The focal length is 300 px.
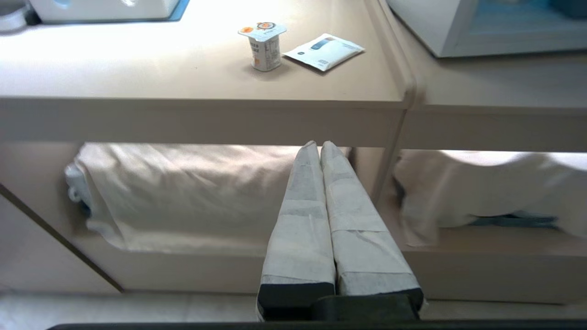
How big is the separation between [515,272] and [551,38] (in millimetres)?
706

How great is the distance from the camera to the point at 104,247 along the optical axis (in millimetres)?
864

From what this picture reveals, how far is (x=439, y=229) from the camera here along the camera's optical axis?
857 millimetres

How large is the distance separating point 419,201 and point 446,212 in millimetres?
75

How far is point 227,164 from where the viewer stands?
0.792 meters

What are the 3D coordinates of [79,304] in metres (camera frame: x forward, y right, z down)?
(1.104, -0.796, 0.504)

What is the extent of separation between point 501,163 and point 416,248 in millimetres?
307

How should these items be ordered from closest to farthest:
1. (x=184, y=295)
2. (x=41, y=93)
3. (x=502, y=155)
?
(x=41, y=93), (x=502, y=155), (x=184, y=295)

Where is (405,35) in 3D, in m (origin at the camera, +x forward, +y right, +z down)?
(0.603, 0.227, -0.272)

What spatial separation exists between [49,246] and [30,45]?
1.800 feet

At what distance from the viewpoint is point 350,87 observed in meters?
0.473

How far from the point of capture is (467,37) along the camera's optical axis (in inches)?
19.29

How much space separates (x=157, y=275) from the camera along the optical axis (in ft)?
3.214

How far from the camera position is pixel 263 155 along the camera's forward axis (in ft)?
2.587

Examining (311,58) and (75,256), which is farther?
(75,256)

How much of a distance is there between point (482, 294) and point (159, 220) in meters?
1.107

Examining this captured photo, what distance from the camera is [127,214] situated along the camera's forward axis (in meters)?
0.848

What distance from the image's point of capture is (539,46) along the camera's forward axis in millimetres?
520

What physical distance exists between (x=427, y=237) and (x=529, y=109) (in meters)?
0.477

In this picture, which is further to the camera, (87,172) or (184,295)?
(184,295)

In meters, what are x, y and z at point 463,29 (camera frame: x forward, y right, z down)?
(0.477, 0.275, -0.226)

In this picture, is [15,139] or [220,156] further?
[220,156]

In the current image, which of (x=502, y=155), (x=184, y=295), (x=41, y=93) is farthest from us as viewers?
(x=184, y=295)
